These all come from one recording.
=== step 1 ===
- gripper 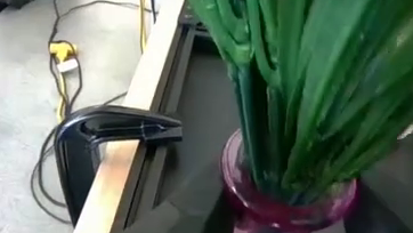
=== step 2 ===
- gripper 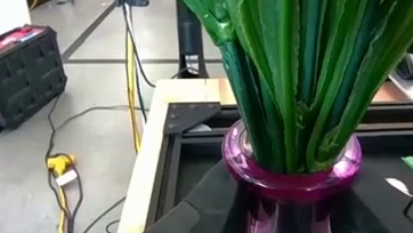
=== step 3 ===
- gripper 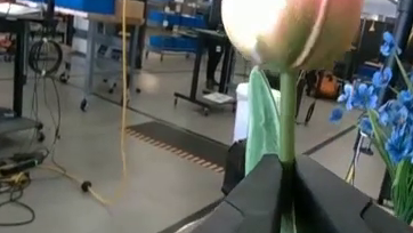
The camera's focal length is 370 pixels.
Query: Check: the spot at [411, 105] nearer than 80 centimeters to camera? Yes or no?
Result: yes
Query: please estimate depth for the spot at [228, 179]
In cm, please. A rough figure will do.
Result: ~254 centimeters
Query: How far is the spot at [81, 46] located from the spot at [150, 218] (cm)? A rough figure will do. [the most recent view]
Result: ~340 centimeters
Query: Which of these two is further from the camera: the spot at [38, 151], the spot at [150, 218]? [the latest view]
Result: the spot at [38, 151]
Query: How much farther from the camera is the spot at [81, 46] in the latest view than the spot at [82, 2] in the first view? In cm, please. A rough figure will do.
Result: 298 centimeters
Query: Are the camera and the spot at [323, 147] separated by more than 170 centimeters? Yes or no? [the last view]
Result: yes
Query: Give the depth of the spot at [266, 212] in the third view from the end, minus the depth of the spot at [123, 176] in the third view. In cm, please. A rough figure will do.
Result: -266 centimeters
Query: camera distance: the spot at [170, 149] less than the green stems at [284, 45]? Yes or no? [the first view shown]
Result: no
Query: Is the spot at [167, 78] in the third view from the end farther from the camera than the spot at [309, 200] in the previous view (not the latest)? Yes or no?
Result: yes
